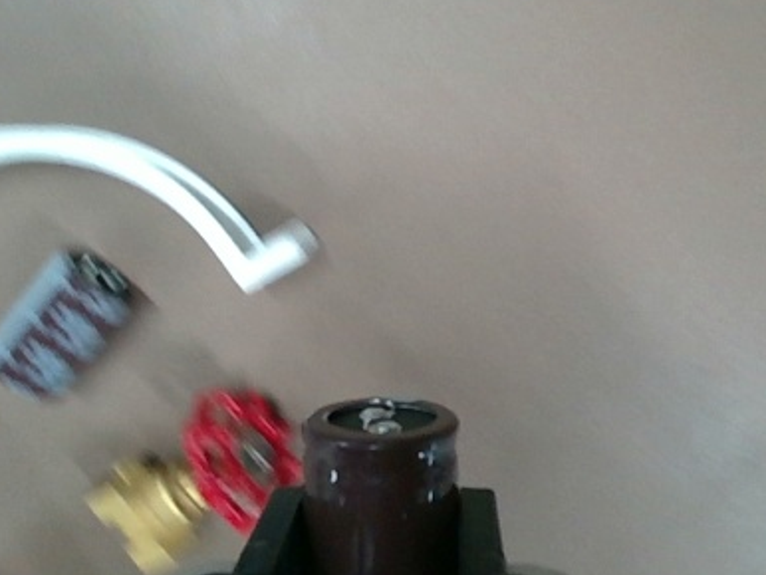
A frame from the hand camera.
Q: In a horizontally flipped copy of this photo, is the dark electrolytic capacitor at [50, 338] to the right or left of the red valve?
A: Right
Q: From the camera's perspective, is 'to the right of the red valve' a wrong description of where the dark electrolytic capacitor is?
A: Yes
